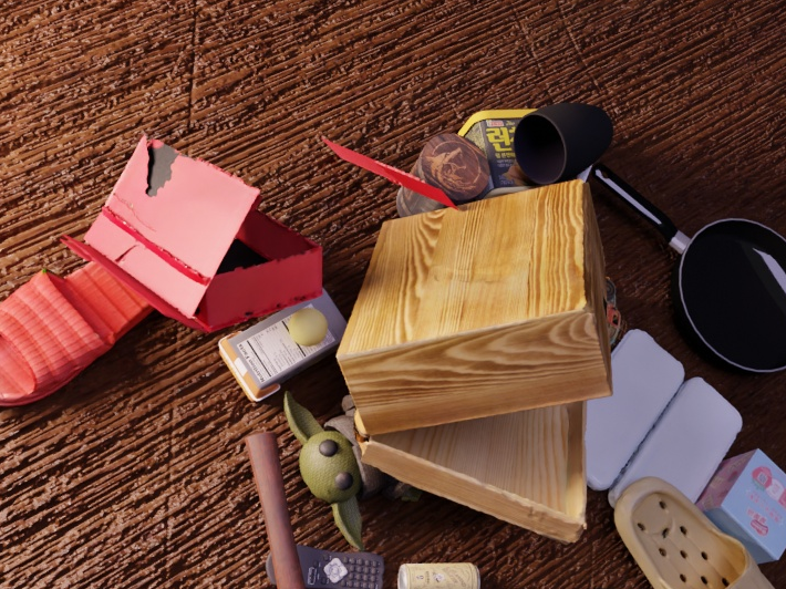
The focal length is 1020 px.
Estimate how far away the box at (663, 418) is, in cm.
120.1
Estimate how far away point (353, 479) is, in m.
1.02
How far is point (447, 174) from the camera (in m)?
1.13
